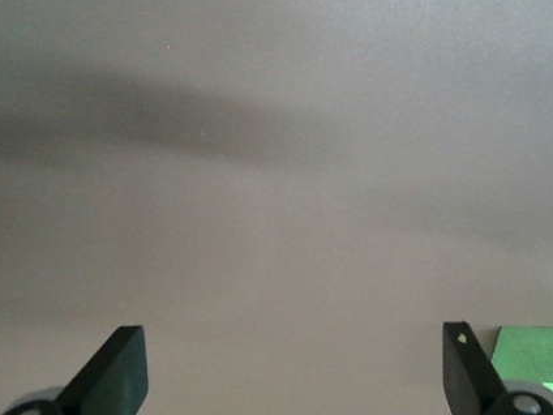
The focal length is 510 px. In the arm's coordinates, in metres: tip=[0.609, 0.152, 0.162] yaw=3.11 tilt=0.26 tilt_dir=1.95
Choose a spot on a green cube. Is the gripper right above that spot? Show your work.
Green cube: at (544, 355)
Going straight down, the gripper lands at: (280, 150)
Offset right in the image: about 0.185 m
Offset up in the image: about -0.163 m
Image right, in the arm's axes = (cos(yaw), sin(yaw)) = (cos(3.11), sin(3.11)) = (-1.000, 0.032)
Image up, in the arm's axes = (-sin(yaw), cos(yaw)) = (-0.032, -1.000)
Move = offset right * image right + offset up * image up = 0.185 * (-1.000, 0.032) + (-0.163) * (-0.032, -1.000) = (-0.180, 0.169) m
Target = tip + move = (0.609, 0.152) + (-0.180, 0.169) = (0.429, 0.321) m
Distance to move = sqrt((-0.180)^2 + 0.169^2) = 0.247 m
Lined up (within 0.02 m)? 0.247 >= 0.02, so no
